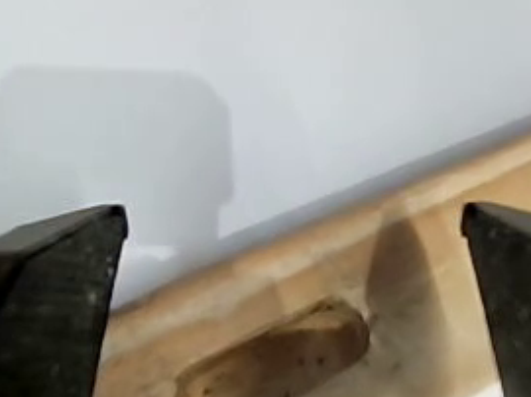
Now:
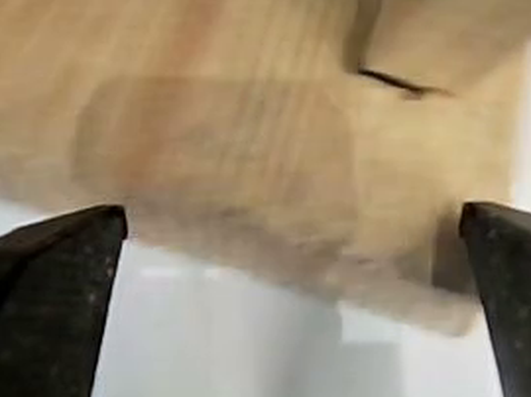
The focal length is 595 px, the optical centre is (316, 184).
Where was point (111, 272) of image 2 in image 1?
on the gripper
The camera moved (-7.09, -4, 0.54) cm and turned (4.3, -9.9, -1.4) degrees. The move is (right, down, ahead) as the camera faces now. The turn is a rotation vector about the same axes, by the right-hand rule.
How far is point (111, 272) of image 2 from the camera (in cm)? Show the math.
Same point in image 1: it moves with the camera, so can't triangulate
Depth by eye ≈ 9.2 cm
